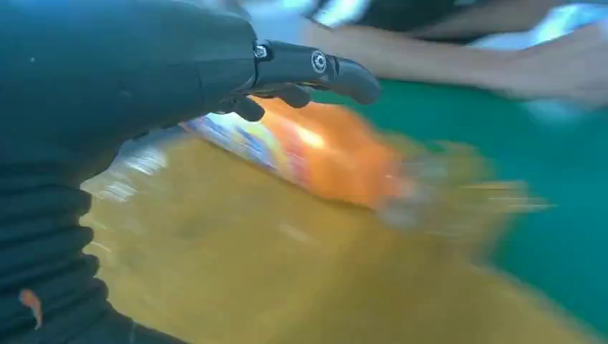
the surface at (487, 295) depth estimate (millimetres) = 187
true distance the surface at (431, 271) to the surface at (492, 289) (millimetres) = 36
the surface at (431, 271) depth (from camera) (millimetres) = 202
point-to-point distance the surface at (487, 295)–the surface at (543, 268) (millimetres) = 52
estimated depth of the surface at (543, 268) (millimetres) = 205
depth at the surface at (492, 289) (millimetres) = 191
